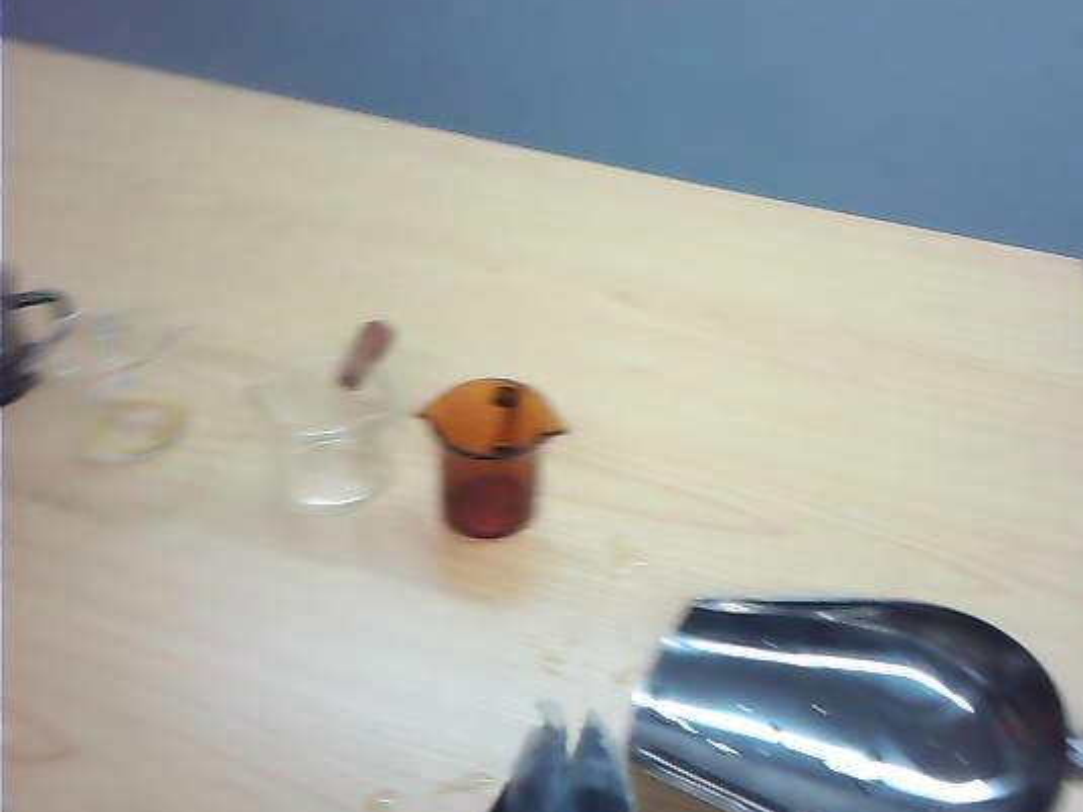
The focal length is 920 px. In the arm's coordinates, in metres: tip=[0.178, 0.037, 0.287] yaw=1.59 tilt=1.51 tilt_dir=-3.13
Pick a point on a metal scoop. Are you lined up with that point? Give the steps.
Metal scoop: pixel (851, 723)
Spot straight below the gripper: below the picture
Error right in the picture: about 0.111 m
Error up in the picture: about 0.176 m
Picture right, in the arm's axes = (cos(yaw), sin(yaw)) = (cos(1.59), sin(1.59)) = (-0.019, 1.000)
Picture up, in the arm's axes = (-sin(yaw), cos(yaw)) = (-1.000, -0.019)
Move = error right * picture right + error up * picture up = 0.111 * (-0.019, 1.000) + 0.176 * (-1.000, -0.019) = (-0.178, 0.108) m
Target = tip + move = (0.178, 0.037) + (-0.178, 0.108) = (0.000, 0.145) m
Distance to move = sqrt((-0.178)^2 + 0.108^2) = 0.208 m
Lined up (within 0.02 m)? 0.208 >= 0.02, so no
